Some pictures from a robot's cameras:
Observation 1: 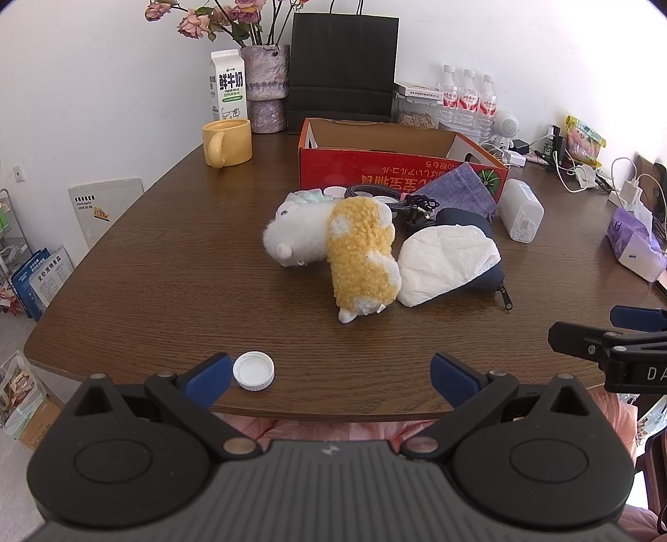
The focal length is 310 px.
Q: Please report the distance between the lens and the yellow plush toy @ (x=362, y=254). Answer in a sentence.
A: The distance from the camera to the yellow plush toy @ (x=362, y=254) comes out to 24.4 centimeters.
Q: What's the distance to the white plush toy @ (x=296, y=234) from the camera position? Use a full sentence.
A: The white plush toy @ (x=296, y=234) is at a depth of 27.0 centimeters.
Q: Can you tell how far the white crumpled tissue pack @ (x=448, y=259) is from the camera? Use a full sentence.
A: The camera is separated from the white crumpled tissue pack @ (x=448, y=259) by 28.8 centimeters.
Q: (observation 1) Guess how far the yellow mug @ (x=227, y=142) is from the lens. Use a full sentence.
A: Seen from the camera, the yellow mug @ (x=227, y=142) lies at a depth of 50.7 centimeters.
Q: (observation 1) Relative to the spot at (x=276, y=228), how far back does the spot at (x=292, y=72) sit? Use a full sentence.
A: The depth of the spot at (x=292, y=72) exceeds that of the spot at (x=276, y=228) by 35.4 centimeters.
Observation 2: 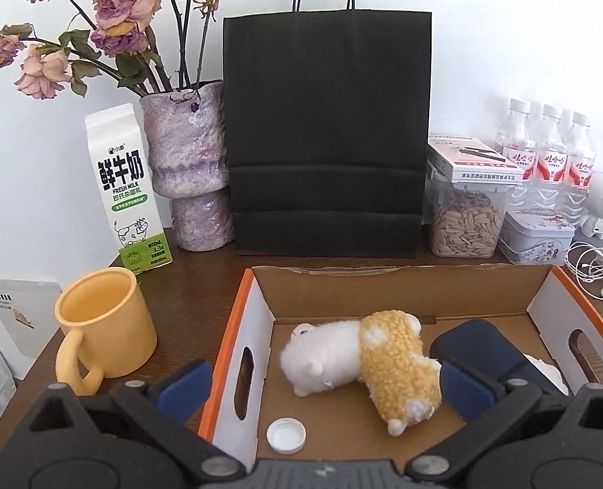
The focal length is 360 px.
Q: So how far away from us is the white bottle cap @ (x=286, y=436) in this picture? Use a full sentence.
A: From the look of it, the white bottle cap @ (x=286, y=436) is 24.7 centimeters from the camera.
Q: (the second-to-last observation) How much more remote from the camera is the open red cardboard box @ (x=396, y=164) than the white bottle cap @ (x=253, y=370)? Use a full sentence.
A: Depth-wise, the open red cardboard box @ (x=396, y=164) exceeds the white bottle cap @ (x=253, y=370) by 20.2 centimeters.
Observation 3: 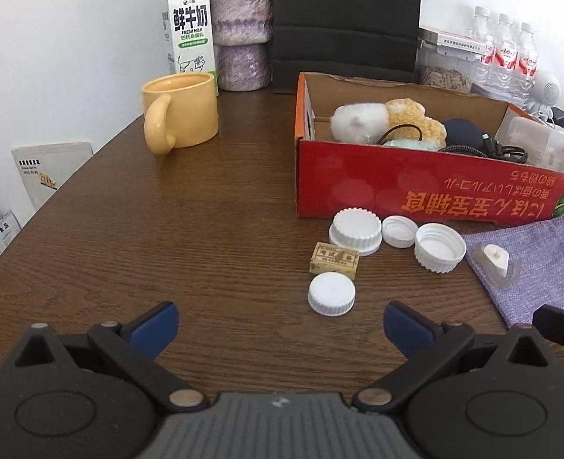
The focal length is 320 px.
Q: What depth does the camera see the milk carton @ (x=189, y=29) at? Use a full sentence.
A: The milk carton @ (x=189, y=29) has a depth from the camera of 44.5 centimeters.
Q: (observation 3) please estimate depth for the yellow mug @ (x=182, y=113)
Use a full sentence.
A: Seen from the camera, the yellow mug @ (x=182, y=113) lies at a depth of 34.8 centimeters.
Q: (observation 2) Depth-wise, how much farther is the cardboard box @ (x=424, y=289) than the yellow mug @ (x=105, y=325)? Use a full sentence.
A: How much farther the cardboard box @ (x=424, y=289) is than the yellow mug @ (x=105, y=325) from the camera: 5.7 centimeters.
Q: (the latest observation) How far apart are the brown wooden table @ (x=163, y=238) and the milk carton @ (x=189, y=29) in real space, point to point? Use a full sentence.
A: The distance from the brown wooden table @ (x=163, y=238) to the milk carton @ (x=189, y=29) is 39.6 centimeters.
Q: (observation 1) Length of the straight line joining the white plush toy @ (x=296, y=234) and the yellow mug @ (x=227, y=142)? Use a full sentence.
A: From the white plush toy @ (x=296, y=234) to the yellow mug @ (x=227, y=142) it is 35.4 centimeters.
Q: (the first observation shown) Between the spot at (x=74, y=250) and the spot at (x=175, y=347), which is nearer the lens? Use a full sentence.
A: Of the spot at (x=175, y=347) and the spot at (x=74, y=250), the one in front from the camera's view is the spot at (x=175, y=347).
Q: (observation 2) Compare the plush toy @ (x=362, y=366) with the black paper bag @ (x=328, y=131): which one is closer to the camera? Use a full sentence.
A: Weighing the plush toy @ (x=362, y=366) against the black paper bag @ (x=328, y=131) for camera distance, the nearer is the plush toy.
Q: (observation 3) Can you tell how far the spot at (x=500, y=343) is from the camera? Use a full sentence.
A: From the look of it, the spot at (x=500, y=343) is 7.4 centimeters from the camera.
